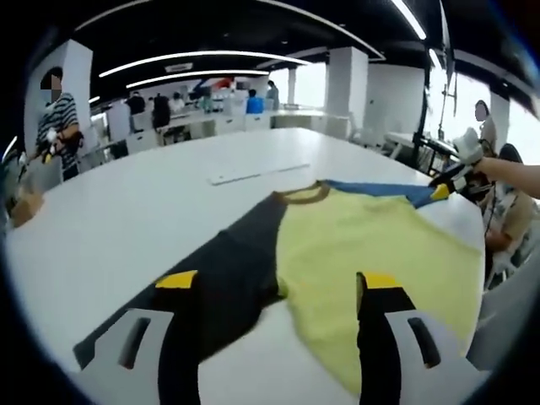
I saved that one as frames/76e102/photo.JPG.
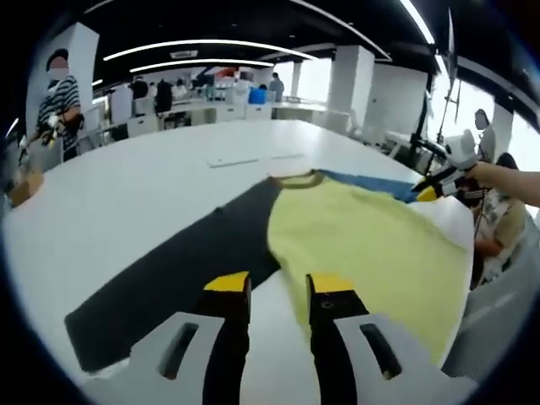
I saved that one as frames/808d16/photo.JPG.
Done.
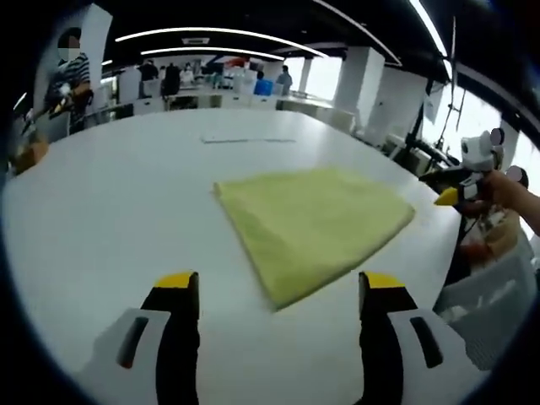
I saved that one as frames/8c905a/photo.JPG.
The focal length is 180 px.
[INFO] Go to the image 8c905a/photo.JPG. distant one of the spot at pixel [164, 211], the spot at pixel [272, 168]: the spot at pixel [272, 168]
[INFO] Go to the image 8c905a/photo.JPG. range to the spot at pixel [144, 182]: 0.264 metres
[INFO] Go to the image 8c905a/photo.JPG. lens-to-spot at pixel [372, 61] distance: 2.752 metres
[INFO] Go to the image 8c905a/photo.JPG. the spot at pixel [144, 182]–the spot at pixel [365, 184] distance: 0.468 metres
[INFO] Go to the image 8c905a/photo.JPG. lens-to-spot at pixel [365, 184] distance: 0.383 metres
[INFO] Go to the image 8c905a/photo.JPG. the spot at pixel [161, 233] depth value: 0.192 metres
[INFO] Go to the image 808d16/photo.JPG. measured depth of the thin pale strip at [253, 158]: 0.477 metres
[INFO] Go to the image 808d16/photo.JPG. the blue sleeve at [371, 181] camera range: 0.422 metres
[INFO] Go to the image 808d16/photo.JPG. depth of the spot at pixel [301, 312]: 0.155 metres
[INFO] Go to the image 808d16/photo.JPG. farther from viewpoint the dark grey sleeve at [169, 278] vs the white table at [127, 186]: the white table
